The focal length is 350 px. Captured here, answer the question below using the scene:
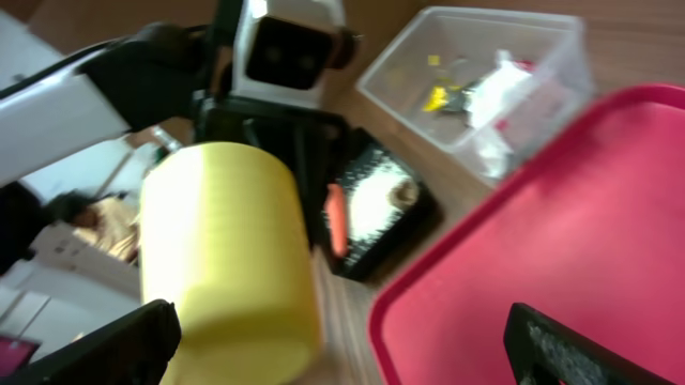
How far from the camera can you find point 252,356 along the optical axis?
0.108 m

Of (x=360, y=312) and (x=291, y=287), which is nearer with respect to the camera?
(x=291, y=287)

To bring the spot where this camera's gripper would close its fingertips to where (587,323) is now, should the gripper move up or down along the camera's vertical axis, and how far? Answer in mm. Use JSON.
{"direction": "down", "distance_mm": 75}

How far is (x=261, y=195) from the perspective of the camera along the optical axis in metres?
0.131

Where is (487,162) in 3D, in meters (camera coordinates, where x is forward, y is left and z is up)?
(0.398, -0.171, 0.034)

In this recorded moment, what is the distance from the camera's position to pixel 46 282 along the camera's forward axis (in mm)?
347

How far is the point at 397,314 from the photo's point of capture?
1.387 feet

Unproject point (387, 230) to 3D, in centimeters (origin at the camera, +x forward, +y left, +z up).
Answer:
(46.0, -6.5, -5.1)

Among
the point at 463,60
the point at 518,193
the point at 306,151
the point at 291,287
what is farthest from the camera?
the point at 463,60

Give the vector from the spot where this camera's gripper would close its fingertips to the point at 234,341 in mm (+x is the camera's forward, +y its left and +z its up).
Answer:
(9, 31, -10)

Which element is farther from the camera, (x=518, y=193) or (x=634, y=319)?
(x=518, y=193)

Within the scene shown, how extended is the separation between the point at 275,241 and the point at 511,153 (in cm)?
35.5

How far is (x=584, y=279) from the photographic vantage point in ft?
1.001

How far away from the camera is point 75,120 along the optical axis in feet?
0.859

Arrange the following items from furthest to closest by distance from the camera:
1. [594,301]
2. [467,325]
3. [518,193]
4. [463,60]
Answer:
1. [463,60]
2. [518,193]
3. [467,325]
4. [594,301]

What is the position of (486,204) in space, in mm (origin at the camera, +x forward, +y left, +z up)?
(404, -172, -15)

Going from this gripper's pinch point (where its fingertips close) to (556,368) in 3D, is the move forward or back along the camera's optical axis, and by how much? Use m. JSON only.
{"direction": "back", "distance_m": 0.021}

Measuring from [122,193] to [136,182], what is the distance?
113 mm

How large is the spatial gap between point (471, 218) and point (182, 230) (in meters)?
0.359

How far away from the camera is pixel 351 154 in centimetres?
69.8

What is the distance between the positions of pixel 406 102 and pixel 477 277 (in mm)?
385

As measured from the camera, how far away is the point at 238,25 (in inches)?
9.61

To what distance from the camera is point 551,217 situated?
0.355m

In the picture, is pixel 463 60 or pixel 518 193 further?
pixel 463 60

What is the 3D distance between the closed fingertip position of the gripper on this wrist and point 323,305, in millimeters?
457

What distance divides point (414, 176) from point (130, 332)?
0.461 meters

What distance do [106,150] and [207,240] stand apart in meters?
2.488
